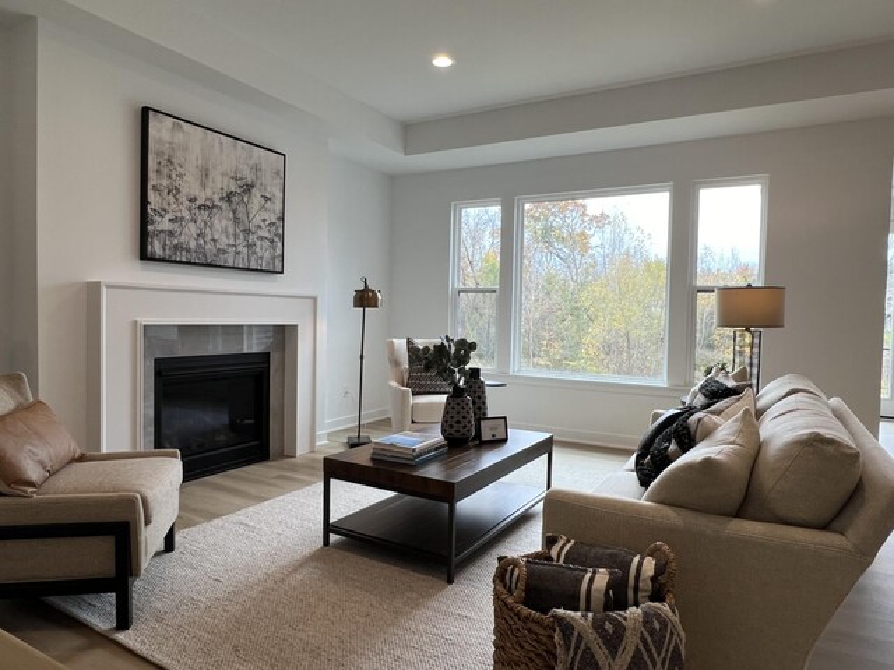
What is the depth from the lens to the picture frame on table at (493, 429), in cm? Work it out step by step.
Edges: (477, 429), (508, 429)
Real span across the view: about 17.6 cm
Apparent span = 508 - 477 = 31 px
Focal length: about 570 px
Distance from the camera = focal length * real span / apparent span = 570 * 17.6 / 31 = 323.6 cm
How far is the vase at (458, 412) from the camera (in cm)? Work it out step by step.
Edges: (458, 385), (458, 446)
Real span across the view: about 34.2 cm
Apparent span = 446 - 385 = 61 px
Distance from the camera = focal length * real span / apparent span = 570 * 34.2 / 61 = 319.6 cm
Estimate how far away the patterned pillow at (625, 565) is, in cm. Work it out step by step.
Edges: (544, 548), (666, 568)
Real span across the view: about 33.2 cm
Apparent span = sqrt((666 - 544)^2 + (568 - 548)^2) = 124 px
Distance from the camera = focal length * real span / apparent span = 570 * 33.2 / 124 = 152.6 cm
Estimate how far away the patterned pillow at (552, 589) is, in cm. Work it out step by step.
Edges: (503, 583), (613, 591)
Real span across the view: about 29.3 cm
Apparent span = sqrt((613 - 503)^2 + (591 - 583)^2) = 110 px
Distance from the camera = focal length * real span / apparent span = 570 * 29.3 / 110 = 151.8 cm
